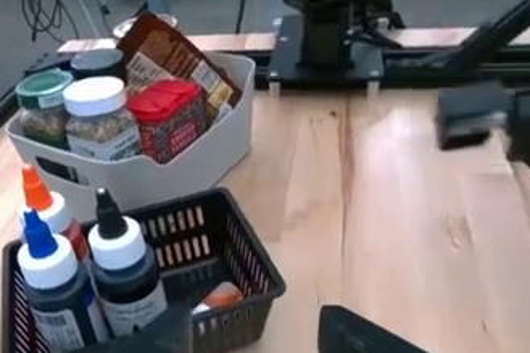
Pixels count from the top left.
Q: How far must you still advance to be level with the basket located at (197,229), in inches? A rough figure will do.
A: 10 in
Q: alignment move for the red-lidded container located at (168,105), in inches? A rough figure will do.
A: left: 2 in / up: 1 in
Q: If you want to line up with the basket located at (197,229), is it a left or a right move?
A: left
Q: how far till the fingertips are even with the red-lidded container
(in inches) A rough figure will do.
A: 13 in
